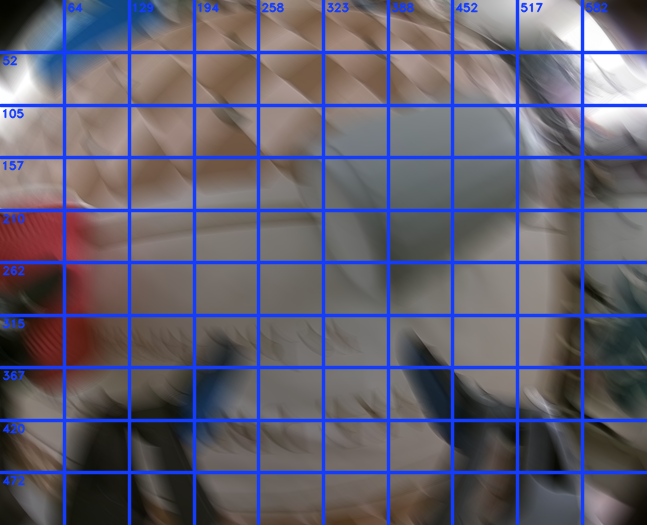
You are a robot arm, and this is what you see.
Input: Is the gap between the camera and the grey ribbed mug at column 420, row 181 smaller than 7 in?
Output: Yes.
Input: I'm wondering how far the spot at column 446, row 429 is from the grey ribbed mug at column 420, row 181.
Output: 3.1 in.
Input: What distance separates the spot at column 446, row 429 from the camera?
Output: 2.3 in.
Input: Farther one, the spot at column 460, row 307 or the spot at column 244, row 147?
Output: The spot at column 460, row 307.
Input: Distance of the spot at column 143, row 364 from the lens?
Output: 5.1 in.
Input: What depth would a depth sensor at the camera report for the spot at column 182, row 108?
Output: 5.2 in.
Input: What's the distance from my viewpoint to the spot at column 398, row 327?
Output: 6.1 in.
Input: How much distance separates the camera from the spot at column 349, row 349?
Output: 5.9 in.
